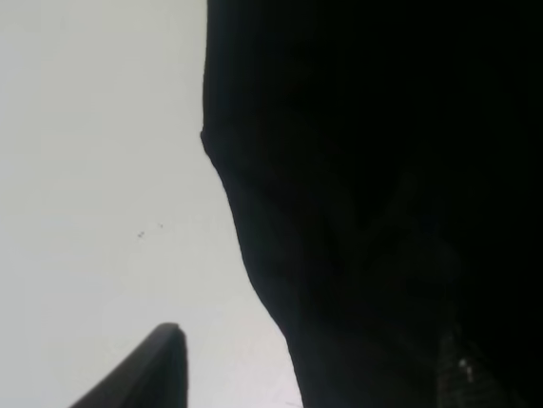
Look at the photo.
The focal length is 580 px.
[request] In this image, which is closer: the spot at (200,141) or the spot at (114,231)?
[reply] The spot at (200,141)
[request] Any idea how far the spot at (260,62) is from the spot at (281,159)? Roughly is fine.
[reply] 25 mm
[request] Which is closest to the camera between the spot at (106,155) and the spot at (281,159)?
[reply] The spot at (281,159)
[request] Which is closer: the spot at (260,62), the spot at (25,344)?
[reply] The spot at (260,62)
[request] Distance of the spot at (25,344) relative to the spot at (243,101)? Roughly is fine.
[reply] 149 mm
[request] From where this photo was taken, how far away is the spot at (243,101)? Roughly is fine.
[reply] 149 mm
